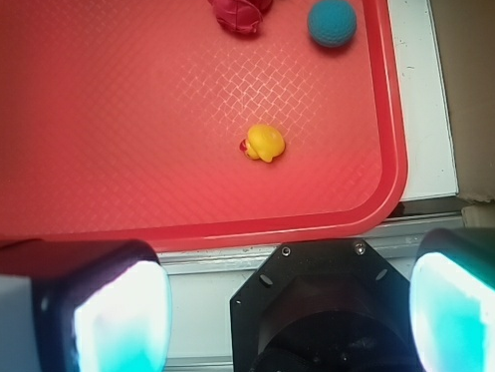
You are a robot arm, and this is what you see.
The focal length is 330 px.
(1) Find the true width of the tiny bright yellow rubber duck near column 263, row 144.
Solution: 33 millimeters
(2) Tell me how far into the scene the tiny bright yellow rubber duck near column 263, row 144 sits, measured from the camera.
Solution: 275 millimeters
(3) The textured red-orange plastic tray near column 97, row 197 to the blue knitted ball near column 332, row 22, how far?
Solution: 260 millimeters
